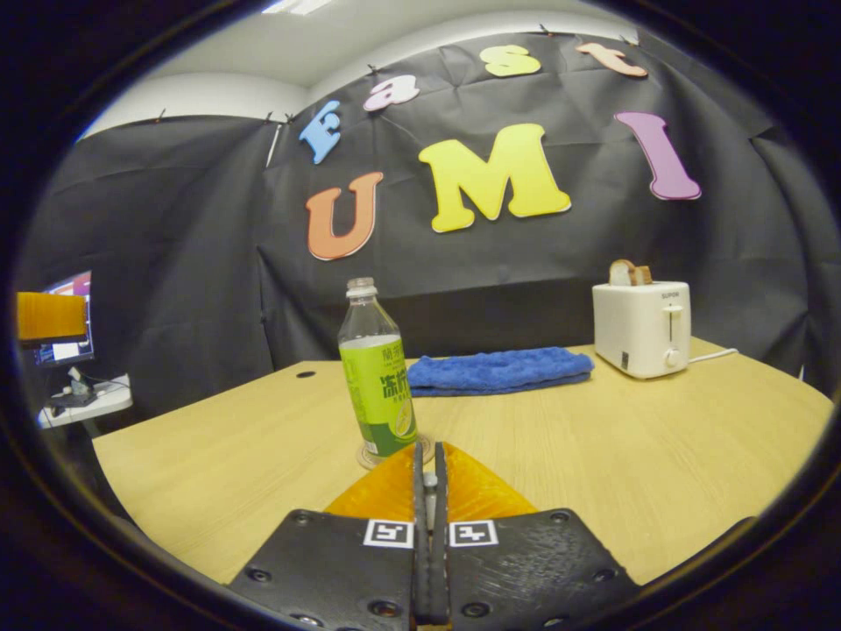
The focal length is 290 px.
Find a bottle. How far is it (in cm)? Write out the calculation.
Position in the image: (372, 353)
Endpoints: (345, 374), (404, 359)
Apparent size = sqrt((404 - 345)^2 + (374 - 359)^2) = 61 px
True size: about 5.8 cm
Depth = focal length * true size / apparent size = 290 * 5.8 / 61 = 27.6 cm
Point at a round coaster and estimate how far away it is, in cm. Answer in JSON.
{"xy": [364, 457], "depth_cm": 30.3}
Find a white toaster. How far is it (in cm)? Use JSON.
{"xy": [641, 312], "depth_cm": 36.1}
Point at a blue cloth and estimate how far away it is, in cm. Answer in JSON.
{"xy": [509, 371], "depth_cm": 50.1}
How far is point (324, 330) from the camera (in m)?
0.990
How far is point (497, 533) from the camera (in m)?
0.064
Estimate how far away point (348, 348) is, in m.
0.258
